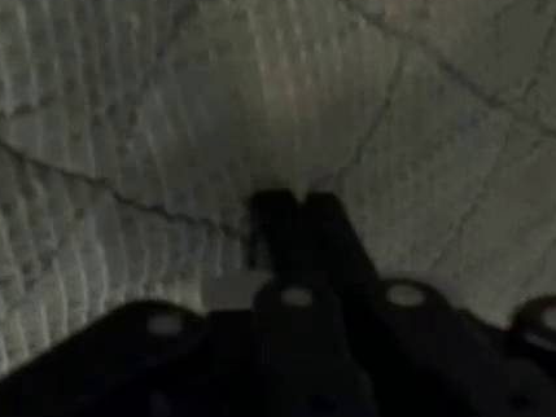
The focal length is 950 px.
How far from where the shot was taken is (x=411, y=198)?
192 millimetres

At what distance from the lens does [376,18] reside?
16.7 cm

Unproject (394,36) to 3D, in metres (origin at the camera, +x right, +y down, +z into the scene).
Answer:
(0.020, -0.030, 0.171)

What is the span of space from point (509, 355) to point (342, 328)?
0.02 meters

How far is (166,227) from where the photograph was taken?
163mm

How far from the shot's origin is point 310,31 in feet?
0.53

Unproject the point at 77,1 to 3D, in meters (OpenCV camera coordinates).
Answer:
(-0.029, -0.030, 0.134)

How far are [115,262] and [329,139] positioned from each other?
0.145ft

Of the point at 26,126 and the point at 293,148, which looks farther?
the point at 293,148

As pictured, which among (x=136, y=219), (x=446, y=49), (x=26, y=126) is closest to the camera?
(x=26, y=126)

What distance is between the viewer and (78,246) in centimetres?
15.3

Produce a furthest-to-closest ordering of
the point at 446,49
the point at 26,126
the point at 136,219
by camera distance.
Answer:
the point at 446,49 > the point at 136,219 > the point at 26,126

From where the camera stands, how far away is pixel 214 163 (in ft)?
0.53

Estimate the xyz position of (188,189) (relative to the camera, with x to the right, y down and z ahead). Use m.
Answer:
(-0.015, -0.003, 0.162)

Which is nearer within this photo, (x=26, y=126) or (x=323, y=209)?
(x=26, y=126)

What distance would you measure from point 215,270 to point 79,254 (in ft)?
0.09

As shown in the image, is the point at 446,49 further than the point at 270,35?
Yes

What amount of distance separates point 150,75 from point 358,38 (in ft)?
0.13

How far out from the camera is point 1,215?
141 millimetres

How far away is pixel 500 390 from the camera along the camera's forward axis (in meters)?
0.10

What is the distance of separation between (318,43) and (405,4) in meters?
0.02

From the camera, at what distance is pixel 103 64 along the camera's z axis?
0.466 feet
